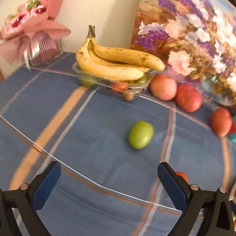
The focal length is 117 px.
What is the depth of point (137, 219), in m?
0.133
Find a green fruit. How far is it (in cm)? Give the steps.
Pixel: (141, 134)
Edges: (132, 147), (149, 122)
Size in the image = √((149 - 132)² + (147 - 122)²) = 30 px
Actual size ≈ 5.1 cm
Depth = focal length × actual size / size in the image = 117 × 5.1 / 30 = 19.9 cm
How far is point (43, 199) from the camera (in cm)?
6.4
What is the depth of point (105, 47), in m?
0.229
